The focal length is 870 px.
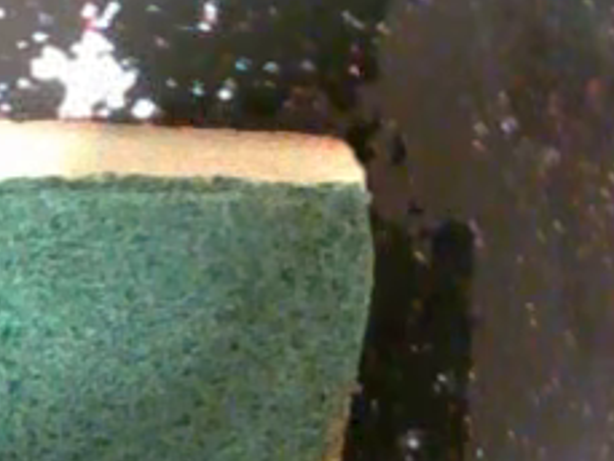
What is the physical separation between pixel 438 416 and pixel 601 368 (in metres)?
0.02

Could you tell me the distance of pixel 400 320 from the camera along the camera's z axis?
0.350 feet

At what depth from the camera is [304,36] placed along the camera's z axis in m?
0.10

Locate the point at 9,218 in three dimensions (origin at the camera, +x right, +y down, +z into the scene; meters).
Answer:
(-0.026, -0.001, 0.073)

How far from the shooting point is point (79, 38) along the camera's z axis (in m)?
0.10

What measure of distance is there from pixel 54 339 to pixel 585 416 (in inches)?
2.59

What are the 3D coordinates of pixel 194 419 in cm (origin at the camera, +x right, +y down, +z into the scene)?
(-1.0, 1.8, 8.0)

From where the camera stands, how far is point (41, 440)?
3.06 inches

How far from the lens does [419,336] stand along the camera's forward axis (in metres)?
0.11

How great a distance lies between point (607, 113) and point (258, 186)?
1.76 inches

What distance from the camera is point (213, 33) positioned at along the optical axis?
0.10 meters

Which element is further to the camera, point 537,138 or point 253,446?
point 537,138

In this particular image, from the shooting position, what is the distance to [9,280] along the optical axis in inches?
2.89

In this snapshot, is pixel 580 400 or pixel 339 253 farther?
pixel 580 400

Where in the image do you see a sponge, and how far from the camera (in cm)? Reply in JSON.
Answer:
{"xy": [52, 398], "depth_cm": 7.7}

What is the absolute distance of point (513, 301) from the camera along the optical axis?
0.11 m
